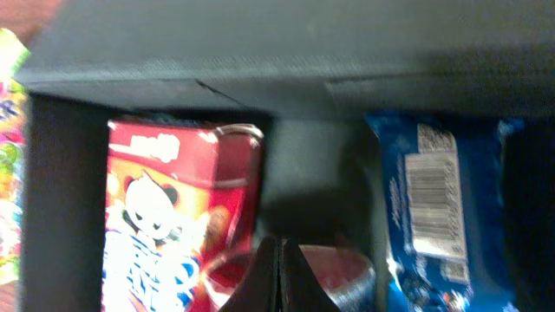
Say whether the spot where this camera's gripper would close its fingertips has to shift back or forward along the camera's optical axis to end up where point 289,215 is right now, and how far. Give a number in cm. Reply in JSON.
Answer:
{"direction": "forward", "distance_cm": 4.9}

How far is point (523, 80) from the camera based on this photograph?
7.0cm

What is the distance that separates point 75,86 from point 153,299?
0.093 metres

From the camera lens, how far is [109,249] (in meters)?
0.129

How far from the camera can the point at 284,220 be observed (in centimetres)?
14.3

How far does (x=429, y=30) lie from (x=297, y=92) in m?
0.040

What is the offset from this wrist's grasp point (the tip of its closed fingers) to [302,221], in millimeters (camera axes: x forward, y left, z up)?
(47, -14, 1)

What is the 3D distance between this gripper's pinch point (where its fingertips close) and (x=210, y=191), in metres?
0.037

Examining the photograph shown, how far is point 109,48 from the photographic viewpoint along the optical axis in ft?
0.326

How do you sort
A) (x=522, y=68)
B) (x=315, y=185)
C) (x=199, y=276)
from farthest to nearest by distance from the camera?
1. (x=315, y=185)
2. (x=199, y=276)
3. (x=522, y=68)

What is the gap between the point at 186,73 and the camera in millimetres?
88

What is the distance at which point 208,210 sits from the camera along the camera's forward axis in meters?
0.112

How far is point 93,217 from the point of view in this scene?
0.134 m

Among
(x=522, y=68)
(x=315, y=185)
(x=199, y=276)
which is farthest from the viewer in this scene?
(x=315, y=185)

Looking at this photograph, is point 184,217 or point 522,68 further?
point 184,217

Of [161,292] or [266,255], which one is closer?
[266,255]

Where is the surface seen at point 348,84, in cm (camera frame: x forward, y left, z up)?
(8.1, -2.1, 2.0)

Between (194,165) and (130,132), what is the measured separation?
0.037 metres

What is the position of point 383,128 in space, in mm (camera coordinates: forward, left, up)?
(113, -44, 11)

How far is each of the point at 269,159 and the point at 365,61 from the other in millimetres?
81

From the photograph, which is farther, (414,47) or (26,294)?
(26,294)

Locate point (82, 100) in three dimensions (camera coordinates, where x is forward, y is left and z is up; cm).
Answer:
(12.3, 8.4, 2.4)

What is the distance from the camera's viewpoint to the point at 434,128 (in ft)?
0.329

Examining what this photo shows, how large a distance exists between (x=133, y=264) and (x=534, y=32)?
0.157 m

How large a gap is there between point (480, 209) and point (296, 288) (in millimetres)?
74

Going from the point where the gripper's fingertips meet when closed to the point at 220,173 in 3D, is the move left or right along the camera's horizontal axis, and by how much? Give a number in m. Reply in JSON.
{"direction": "left", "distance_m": 0.022}

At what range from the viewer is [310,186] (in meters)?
0.140
